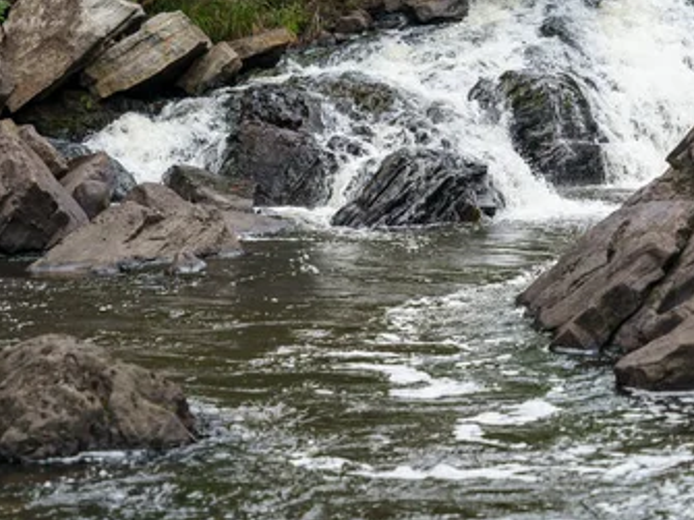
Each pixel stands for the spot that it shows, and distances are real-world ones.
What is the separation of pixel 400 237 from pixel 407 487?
1154 cm

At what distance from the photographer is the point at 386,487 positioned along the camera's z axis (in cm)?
812

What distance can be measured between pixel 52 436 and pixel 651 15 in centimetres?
2198

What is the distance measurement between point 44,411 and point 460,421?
2.57m

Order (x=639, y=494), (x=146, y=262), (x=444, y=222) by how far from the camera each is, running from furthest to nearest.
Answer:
(x=444, y=222) > (x=146, y=262) > (x=639, y=494)

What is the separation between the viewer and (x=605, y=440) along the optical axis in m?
8.99

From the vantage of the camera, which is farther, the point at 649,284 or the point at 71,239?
the point at 71,239

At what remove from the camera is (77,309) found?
46.9 ft

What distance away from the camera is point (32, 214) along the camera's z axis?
1817cm

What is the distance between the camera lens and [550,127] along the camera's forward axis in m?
24.6

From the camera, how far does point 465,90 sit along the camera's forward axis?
2546cm

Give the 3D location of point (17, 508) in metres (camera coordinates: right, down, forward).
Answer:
(-1.66, 1.25, 7.78)

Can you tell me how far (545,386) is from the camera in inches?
414

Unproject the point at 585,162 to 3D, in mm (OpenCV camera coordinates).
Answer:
(3797, -1552, 24448)

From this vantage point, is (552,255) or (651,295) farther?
(552,255)

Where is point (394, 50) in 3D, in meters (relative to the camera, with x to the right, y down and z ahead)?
(0.85, -3.72, 27.24)

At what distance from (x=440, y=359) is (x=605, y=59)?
16.4m

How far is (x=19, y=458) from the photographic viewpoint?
8.65 metres

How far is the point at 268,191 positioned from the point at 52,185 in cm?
492

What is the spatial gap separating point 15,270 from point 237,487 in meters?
9.46

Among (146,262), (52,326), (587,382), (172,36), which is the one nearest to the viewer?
(587,382)

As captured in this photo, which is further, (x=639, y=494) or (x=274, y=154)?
(x=274, y=154)

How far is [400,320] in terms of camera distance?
13412mm
